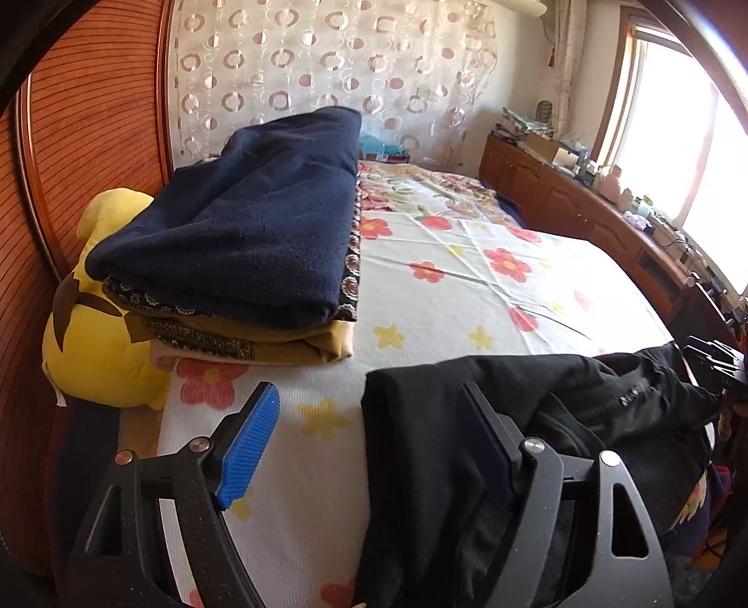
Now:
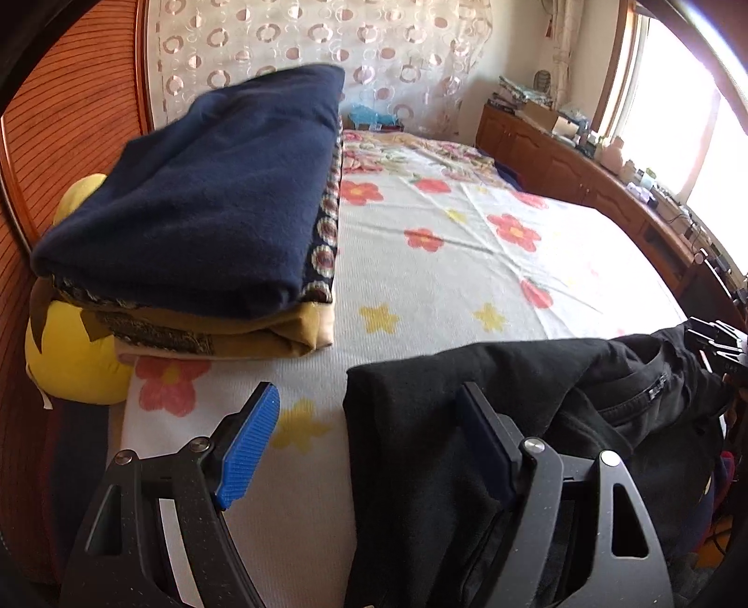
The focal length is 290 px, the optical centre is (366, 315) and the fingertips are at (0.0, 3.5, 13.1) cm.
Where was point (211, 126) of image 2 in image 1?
[255, 167]
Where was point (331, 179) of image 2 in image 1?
[354, 220]
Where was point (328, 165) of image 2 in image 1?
[352, 208]
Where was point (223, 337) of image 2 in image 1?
[264, 345]
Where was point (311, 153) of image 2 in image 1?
[339, 198]
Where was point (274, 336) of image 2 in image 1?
[307, 345]
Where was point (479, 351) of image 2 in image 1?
[471, 362]
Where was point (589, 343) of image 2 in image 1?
[565, 358]
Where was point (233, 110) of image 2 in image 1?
[270, 151]
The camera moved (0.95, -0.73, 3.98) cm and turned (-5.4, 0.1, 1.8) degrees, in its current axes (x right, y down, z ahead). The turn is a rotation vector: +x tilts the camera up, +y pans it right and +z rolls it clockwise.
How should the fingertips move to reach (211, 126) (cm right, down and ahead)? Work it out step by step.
Same point in image 1: (255, 167)
Lens distortion: too large to triangulate
Estimated depth: about 13.9 cm
Right of the camera: about -10.2 cm
Down from the camera: about -12.3 cm
From the fingertips = (right, down, depth) - fingertips = (-10.2, -12.3, 13.9) - (0.0, 3.5, 13.1) = (-10.2, -15.8, 0.8) cm
Is that point where the fingertips would close? no
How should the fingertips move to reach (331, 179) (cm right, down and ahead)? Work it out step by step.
Same point in image 1: (354, 220)
Lens distortion: too large to triangulate
Estimated depth: about 16.1 cm
Right of the camera: about -2.1 cm
Down from the camera: about -8.2 cm
From the fingertips = (right, down, depth) - fingertips = (-2.1, -8.2, 16.1) - (0.0, 3.5, 13.1) = (-2.1, -11.7, 3.0) cm
Is that point where the fingertips would close? no
